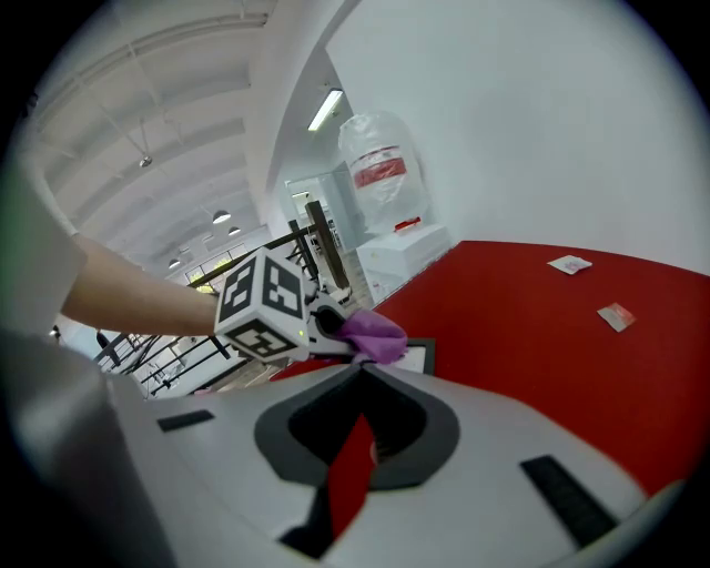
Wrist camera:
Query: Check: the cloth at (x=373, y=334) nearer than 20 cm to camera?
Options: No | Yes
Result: No
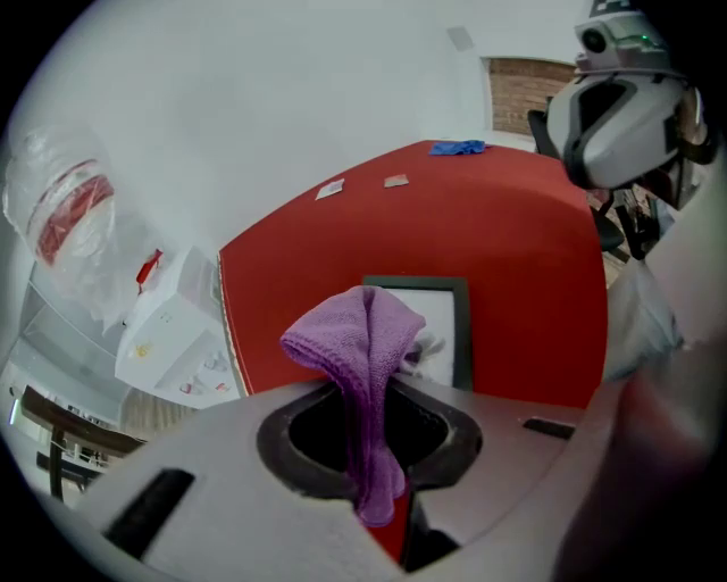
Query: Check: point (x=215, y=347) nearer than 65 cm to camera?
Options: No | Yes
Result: Yes
